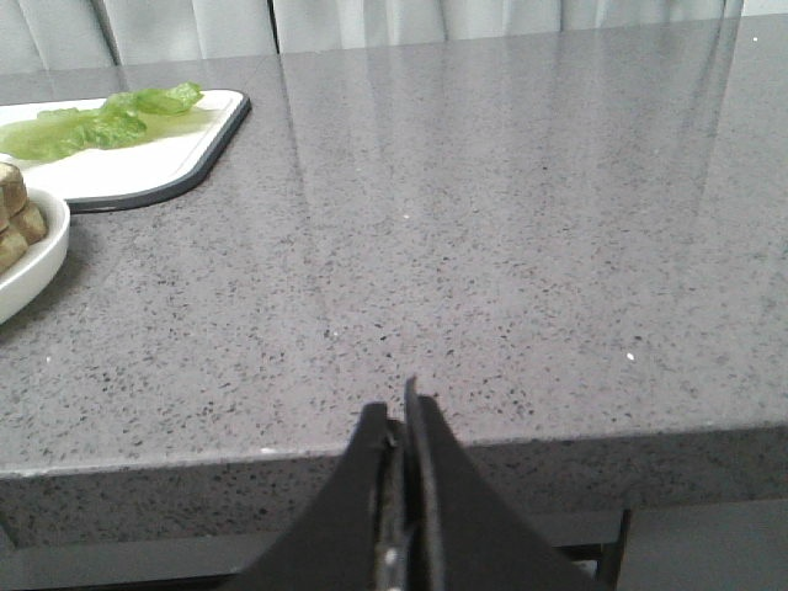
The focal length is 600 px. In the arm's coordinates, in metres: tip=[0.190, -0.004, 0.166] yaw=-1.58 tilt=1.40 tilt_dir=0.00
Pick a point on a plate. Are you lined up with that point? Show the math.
Plate: pixel (31, 273)
Where the gripper would land, going straight down: below the picture
Error right in the picture ~ -0.167 m
Error up in the picture ~ 0.152 m
Picture right, in the arm's axes = (cos(yaw), sin(yaw)) = (cos(-1.58), sin(-1.58)) = (-0.009, -1.000)
Picture up, in the arm's axes = (-sin(yaw), cos(yaw)) = (1.000, -0.009)
Move = error right * picture right + error up * picture up = -0.167 * (-0.009, -1.000) + 0.152 * (1.000, -0.009) = (0.154, 0.166) m
Target = tip + move = (0.190, -0.004) + (0.154, 0.166) = (0.344, 0.162) m
Length of the move = sqrt(0.154**2 + 0.166**2) = 0.226 m
Lined up (within 0.02 m)? 0.226 >= 0.02, so no
